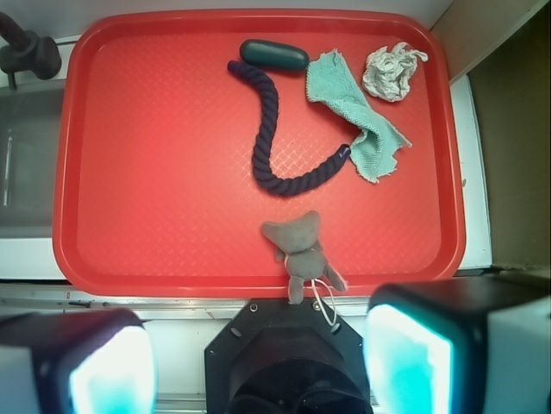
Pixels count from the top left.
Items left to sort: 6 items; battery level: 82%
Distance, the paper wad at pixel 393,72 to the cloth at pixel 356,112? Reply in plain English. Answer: The segment joining the paper wad at pixel 393,72 and the cloth at pixel 356,112 has a length of 7.3 cm.
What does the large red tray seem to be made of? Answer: It seems to be made of plastic.
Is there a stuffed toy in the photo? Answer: Yes, there is a small grey stuffed toy.
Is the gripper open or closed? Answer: It is open.
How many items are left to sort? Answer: There are 6 items left to sort.
